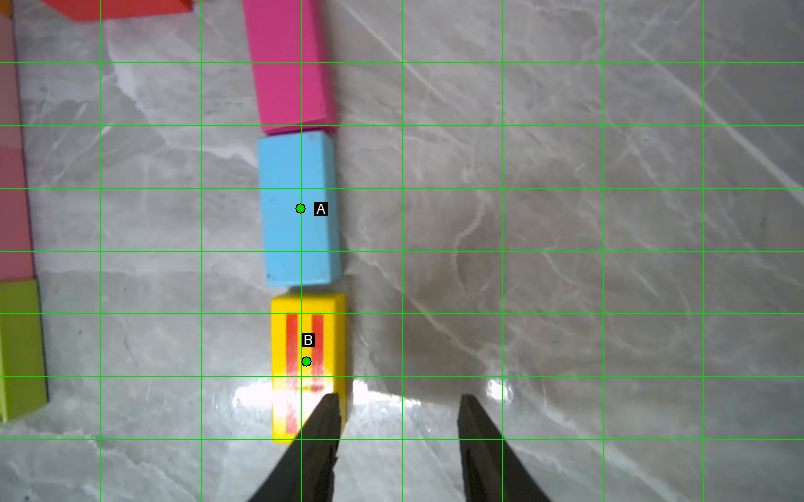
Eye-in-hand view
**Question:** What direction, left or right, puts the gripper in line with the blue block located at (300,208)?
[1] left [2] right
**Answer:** 1

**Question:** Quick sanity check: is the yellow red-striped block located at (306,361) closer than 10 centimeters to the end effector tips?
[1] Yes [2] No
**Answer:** 1

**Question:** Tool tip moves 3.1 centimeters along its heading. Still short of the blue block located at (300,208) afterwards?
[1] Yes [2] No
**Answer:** 1

